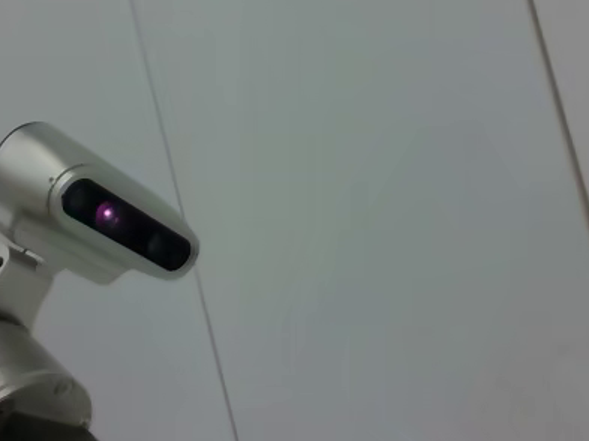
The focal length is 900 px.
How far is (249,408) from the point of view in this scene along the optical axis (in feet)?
2.435

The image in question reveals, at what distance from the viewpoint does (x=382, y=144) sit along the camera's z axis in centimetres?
59.0

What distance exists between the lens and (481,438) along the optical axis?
1.851ft

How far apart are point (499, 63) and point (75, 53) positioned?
1.637ft

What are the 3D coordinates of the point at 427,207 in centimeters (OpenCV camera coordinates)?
(8.3, -0.8, 56.9)

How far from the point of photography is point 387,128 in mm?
584

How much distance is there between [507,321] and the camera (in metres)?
0.537

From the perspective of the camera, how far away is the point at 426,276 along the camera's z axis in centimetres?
57.8

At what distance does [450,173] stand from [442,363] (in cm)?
12.1

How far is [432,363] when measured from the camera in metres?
0.584

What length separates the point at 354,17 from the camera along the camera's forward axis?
0.592 meters

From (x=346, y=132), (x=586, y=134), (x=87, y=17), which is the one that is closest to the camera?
(x=586, y=134)

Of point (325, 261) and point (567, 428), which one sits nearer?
point (567, 428)

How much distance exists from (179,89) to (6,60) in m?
0.344

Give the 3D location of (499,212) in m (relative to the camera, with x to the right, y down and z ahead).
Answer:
(0.118, -0.005, 0.530)

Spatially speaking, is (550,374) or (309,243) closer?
(550,374)

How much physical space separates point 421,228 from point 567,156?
0.365 feet

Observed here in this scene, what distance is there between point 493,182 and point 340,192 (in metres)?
0.126

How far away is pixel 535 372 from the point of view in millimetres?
528

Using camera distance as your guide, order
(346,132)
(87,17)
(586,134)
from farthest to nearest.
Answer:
(87,17) → (346,132) → (586,134)

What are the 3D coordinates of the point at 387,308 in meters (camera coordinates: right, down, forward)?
(0.062, 0.058, 0.607)

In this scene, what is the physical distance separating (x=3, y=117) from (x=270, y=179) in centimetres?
48.2
